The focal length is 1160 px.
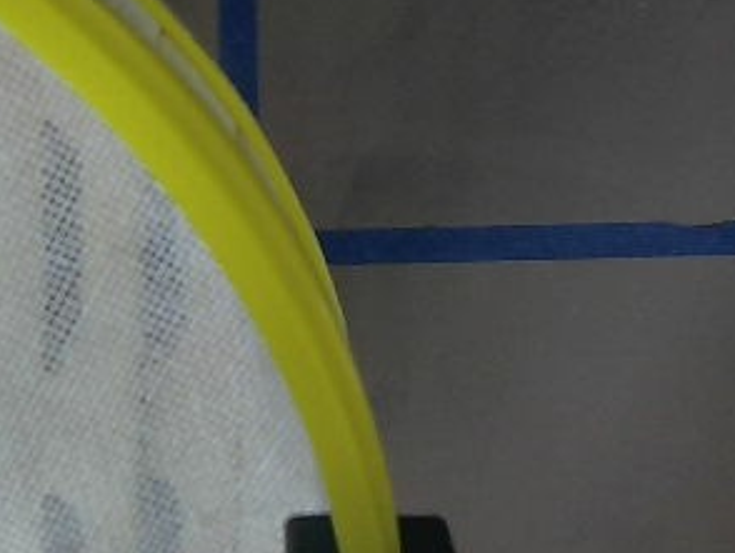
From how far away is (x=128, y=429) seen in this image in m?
0.158

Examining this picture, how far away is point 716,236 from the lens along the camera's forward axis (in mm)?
324

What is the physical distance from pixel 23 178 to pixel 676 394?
0.238 m

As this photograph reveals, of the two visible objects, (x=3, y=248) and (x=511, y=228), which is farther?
(x=511, y=228)

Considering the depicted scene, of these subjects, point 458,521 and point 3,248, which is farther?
point 458,521

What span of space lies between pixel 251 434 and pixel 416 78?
6.40 inches

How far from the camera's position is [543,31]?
0.982 feet

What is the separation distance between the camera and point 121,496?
0.161 m

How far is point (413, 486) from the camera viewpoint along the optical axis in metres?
0.338

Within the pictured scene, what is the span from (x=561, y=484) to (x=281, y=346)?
0.229 metres

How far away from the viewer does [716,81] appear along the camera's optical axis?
0.309m

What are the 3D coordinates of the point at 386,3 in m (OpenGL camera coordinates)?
(0.005, 0.070, -0.292)

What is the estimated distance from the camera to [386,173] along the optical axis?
0.307m

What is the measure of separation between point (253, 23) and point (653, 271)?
5.08 inches

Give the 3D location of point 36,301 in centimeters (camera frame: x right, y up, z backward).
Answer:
(-4.3, -0.3, -15.0)

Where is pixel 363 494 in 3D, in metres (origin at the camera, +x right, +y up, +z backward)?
(-0.001, -0.025, -0.135)

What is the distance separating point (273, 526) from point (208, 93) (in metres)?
0.063

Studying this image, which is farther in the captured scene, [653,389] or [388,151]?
[653,389]

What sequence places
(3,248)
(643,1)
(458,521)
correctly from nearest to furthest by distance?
(3,248)
(643,1)
(458,521)

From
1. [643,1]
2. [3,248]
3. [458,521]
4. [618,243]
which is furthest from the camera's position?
[458,521]

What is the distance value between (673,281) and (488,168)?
0.203 feet

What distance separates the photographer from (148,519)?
0.534 ft

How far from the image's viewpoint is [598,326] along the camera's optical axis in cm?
32.8
